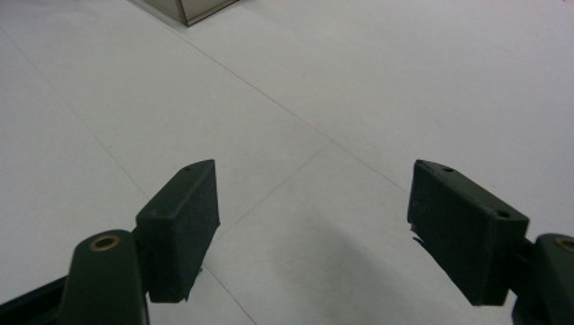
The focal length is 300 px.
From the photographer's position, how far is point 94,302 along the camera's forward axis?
4.9cm

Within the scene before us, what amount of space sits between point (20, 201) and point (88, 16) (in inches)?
6.85

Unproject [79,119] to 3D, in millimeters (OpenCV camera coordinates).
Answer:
(-122, -25, 172)

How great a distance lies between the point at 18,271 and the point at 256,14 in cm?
23.1

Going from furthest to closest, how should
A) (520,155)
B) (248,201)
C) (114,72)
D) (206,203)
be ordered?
(114,72) → (520,155) → (248,201) → (206,203)

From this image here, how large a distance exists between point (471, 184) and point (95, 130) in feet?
0.603

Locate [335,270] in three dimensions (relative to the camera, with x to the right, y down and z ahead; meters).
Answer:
(0.021, 0.046, 0.125)

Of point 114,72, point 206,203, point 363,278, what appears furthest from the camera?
point 114,72

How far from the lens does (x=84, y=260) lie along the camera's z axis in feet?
0.190

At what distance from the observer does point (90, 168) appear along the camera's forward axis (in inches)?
5.99

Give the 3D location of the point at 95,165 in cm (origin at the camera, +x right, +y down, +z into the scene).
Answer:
(-10.0, 0.2, 15.3)

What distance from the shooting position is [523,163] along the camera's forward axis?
16.4 cm

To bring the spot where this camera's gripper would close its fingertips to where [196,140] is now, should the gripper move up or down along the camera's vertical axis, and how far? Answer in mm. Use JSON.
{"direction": "up", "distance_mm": 19}

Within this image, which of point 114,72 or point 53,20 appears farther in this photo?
point 53,20

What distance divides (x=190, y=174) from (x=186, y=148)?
0.270ft

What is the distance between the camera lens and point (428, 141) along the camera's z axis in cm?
17.1

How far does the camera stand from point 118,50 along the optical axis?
213 mm

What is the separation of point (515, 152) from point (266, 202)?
14.6cm

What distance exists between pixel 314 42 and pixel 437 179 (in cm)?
17.7

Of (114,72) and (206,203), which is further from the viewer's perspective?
(114,72)

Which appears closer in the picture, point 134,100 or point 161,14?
point 134,100

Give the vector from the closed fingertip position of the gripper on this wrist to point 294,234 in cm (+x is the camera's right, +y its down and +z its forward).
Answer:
(-0.5, 2.7, 2.2)

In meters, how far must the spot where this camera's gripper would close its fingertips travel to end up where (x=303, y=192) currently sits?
0.036

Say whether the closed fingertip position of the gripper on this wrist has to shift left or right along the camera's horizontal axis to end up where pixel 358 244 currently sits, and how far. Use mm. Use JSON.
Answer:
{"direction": "right", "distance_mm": 23}

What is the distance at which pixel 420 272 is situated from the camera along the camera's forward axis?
0.413 feet

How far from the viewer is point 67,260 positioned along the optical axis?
124 mm

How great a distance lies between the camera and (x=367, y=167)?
158mm
